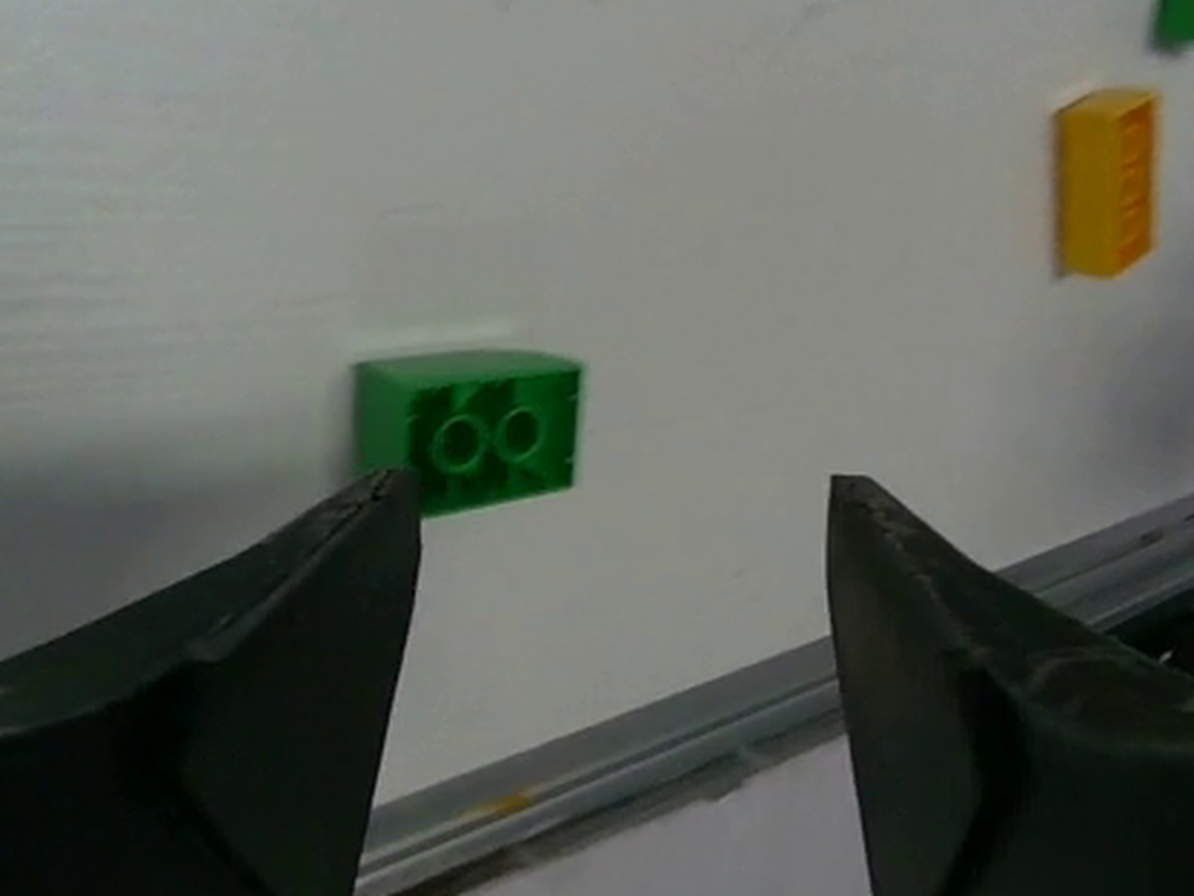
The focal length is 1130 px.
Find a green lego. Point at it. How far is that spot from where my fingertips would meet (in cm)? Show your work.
Where the fingertips would meet: at (616, 498), depth ≈ 14.9 cm
Green lego: at (479, 419), depth ≈ 25.1 cm
Forward = object depth − fingertip depth = 25.1 − 14.9 = 10.2 cm
Right of the fingertips ≈ -3.4 cm
Down from the fingertips ≈ -0.6 cm
Straight-line distance = √(forward² + right² + down²) = √(10.2² + (-3.4)² + (-0.6)²) = 10.8 cm
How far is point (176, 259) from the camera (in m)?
0.220
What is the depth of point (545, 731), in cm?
31.9
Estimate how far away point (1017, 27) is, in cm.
37.8
